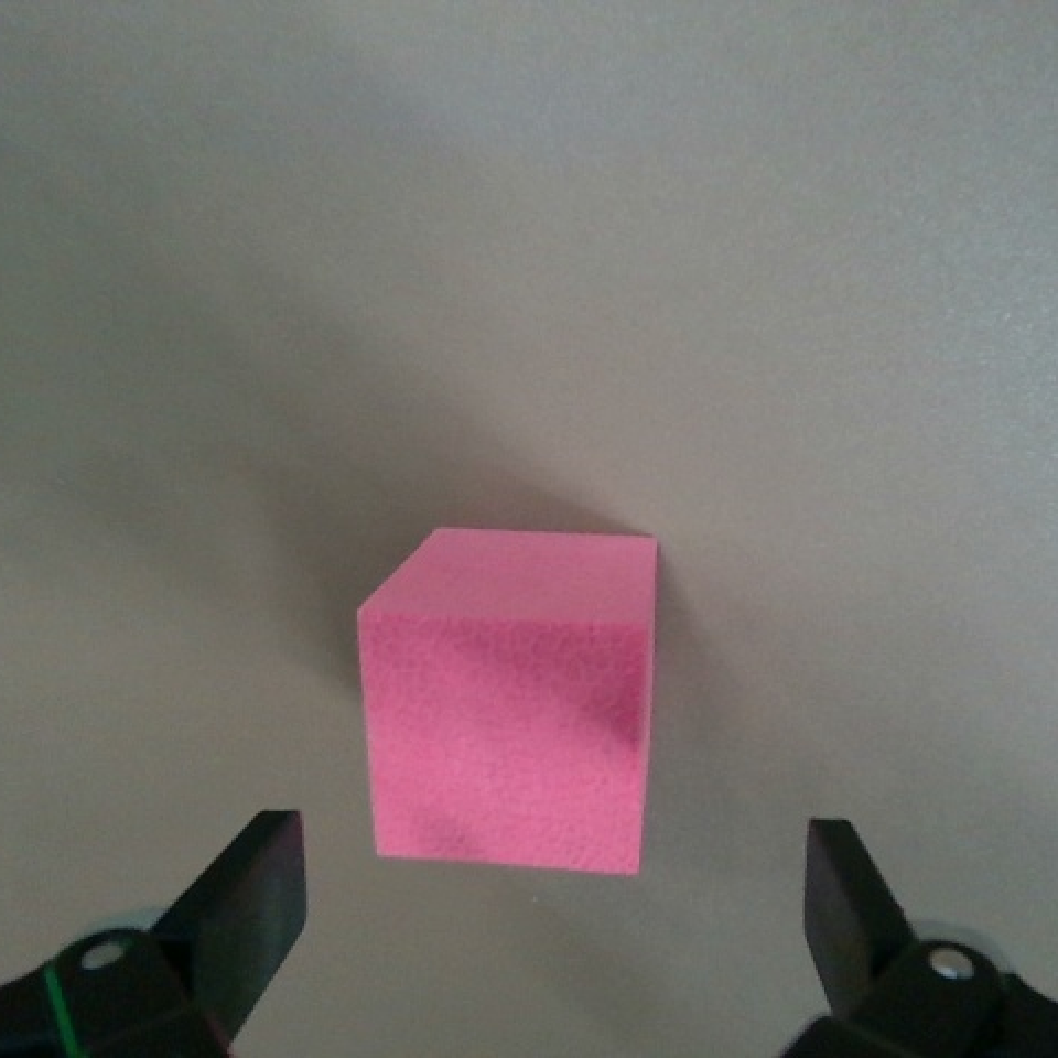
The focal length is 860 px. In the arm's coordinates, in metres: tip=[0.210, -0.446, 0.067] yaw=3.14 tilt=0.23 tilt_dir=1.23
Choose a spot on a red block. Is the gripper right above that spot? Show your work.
Red block: at (510, 702)
Spot straight below the gripper: (565, 821)
Gap right in the image ≈ -0.010 m
Gap up in the image ≈ 0.027 m
Image right, in the arm's axes = (cos(yaw), sin(yaw)) = (cos(3.14), sin(3.14)) = (-1.000, 0.002)
Image up, in the arm's axes = (-sin(yaw), cos(yaw)) = (-0.002, -1.000)
Move = gap right × image right + gap up × image up = -0.010 × (-1.000, 0.002) + 0.027 × (-0.002, -1.000) = (0.010, -0.027) m
Goal = tip + move = (0.210, -0.446) + (0.010, -0.027) = (0.220, -0.473) m
Length of the move = √(0.010² + (-0.027)²) = 0.029 m
Lined up (within 0.02 m)? 0.029 ≥ 0.02, so no
